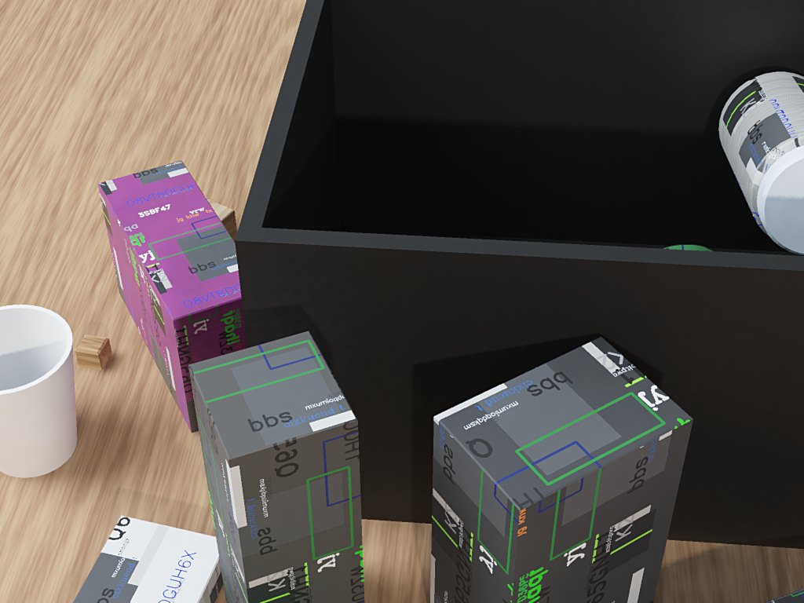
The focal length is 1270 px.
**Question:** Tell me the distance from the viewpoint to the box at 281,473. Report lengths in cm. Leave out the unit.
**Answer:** 59.5

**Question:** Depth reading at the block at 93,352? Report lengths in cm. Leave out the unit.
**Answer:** 88.4

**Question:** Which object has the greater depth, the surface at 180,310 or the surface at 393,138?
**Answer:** surface at 393,138

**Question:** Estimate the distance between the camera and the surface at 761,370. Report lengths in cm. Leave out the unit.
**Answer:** 68.2

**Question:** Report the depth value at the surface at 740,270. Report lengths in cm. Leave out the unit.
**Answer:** 63.8

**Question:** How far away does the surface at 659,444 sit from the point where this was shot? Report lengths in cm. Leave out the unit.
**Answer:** 61.9

